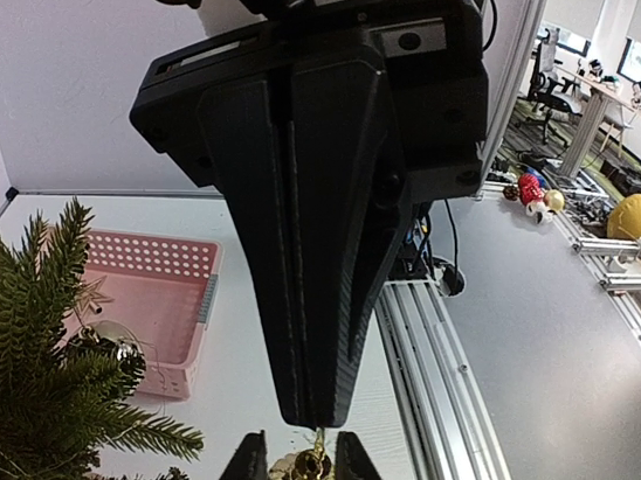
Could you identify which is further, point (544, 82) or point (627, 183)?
point (544, 82)

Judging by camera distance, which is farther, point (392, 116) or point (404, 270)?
point (404, 270)

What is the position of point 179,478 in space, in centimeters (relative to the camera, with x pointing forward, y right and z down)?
(16.9, -7.1, 12.1)

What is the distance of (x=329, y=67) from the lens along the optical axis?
8.2cm

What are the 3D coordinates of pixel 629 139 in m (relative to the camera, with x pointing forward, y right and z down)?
(3.845, 3.871, -1.256)

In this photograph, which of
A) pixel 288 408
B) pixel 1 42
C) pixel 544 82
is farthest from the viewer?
pixel 544 82

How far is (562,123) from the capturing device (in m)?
4.144

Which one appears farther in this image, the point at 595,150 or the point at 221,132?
the point at 595,150

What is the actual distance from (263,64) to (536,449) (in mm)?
547

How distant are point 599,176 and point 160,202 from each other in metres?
4.239

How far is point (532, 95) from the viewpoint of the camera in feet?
12.307

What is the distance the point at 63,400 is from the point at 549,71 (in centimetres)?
484.1

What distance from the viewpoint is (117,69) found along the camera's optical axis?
23.50 inches

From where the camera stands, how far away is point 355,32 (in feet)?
0.286

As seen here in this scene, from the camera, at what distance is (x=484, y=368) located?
51.9 centimetres

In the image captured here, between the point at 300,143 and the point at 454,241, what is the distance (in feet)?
2.284

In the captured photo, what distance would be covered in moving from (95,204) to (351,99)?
0.749 metres

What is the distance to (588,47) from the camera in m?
3.991

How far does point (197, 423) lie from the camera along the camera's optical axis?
410 mm

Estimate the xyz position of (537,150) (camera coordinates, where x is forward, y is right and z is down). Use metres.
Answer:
(3.564, 2.197, -0.909)

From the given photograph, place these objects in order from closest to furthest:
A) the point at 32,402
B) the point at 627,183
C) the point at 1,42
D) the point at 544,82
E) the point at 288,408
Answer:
the point at 288,408 → the point at 32,402 → the point at 1,42 → the point at 627,183 → the point at 544,82

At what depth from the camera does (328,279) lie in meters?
0.079

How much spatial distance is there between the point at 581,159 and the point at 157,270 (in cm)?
390.9
